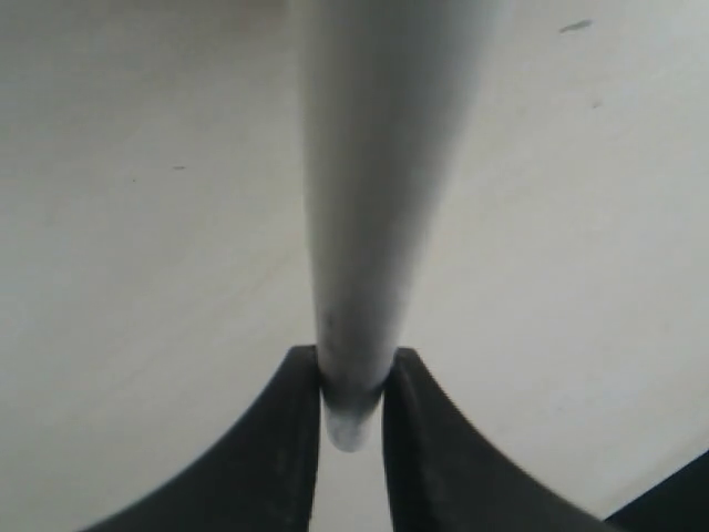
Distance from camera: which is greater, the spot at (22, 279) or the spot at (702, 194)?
spot at (702, 194)
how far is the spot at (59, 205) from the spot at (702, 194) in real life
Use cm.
26.3
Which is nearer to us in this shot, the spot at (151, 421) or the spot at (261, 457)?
spot at (261, 457)
